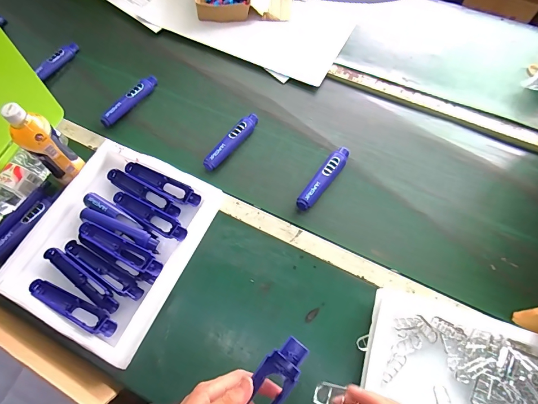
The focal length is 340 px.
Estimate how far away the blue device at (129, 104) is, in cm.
81.3
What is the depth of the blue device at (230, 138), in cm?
76.5
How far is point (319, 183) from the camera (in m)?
0.70
